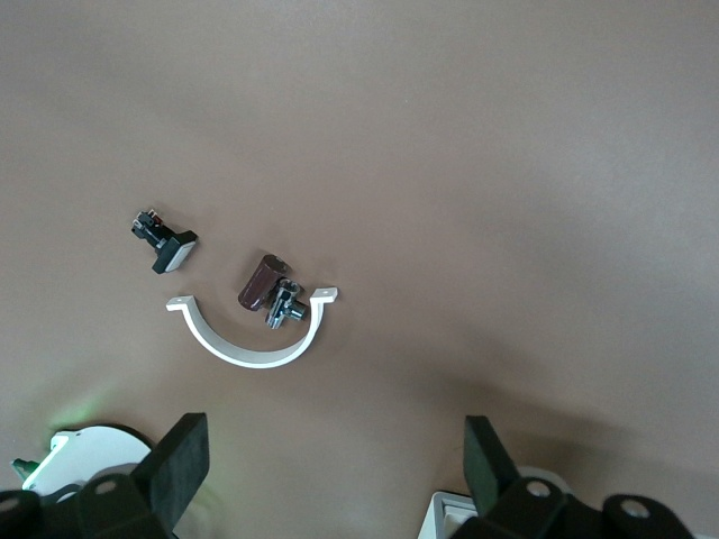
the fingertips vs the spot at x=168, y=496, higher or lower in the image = higher
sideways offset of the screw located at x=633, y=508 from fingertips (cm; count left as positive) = -7
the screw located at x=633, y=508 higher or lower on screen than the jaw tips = lower
